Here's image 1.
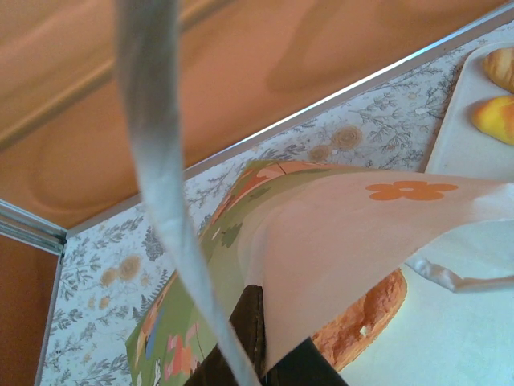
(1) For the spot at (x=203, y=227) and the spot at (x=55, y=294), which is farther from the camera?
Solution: spot at (x=55, y=294)
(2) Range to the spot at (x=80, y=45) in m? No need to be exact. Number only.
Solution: 0.36
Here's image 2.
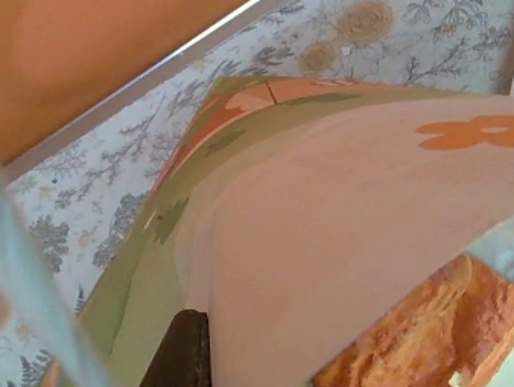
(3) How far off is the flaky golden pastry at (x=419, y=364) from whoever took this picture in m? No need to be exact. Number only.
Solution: 0.26
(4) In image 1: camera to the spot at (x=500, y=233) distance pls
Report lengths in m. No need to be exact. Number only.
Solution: 0.28
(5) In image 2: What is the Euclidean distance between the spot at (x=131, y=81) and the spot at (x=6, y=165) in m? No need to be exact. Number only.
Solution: 0.15
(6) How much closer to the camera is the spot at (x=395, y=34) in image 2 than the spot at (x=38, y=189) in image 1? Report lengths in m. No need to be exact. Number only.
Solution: 0.12
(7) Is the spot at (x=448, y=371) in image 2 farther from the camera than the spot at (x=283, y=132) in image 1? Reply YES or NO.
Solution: NO
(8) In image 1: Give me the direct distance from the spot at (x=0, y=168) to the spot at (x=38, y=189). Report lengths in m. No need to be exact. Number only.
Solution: 0.06
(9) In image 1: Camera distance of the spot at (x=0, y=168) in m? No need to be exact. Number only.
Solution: 0.47
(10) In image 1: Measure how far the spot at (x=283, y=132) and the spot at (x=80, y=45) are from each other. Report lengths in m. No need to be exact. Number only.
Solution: 0.28
